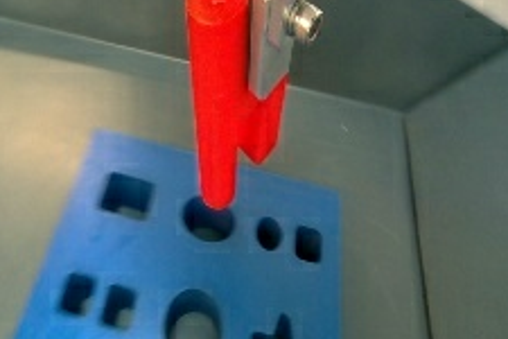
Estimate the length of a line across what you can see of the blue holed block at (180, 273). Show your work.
Real size ≈ 23.2 cm
Edges: (41, 273), (339, 273)
Apparent size = 339 - 41 = 298 px
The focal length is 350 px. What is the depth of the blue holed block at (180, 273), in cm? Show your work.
Distance = focal length * real size / apparent size = 350 * 23.2 / 298 = 27.2 cm
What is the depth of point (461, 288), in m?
0.301
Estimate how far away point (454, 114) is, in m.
0.368
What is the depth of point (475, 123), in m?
0.346
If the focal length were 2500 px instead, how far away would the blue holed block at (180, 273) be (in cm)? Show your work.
Distance = focal length * real size / apparent size = 2500 * 23.2 / 298 = 194.6 cm
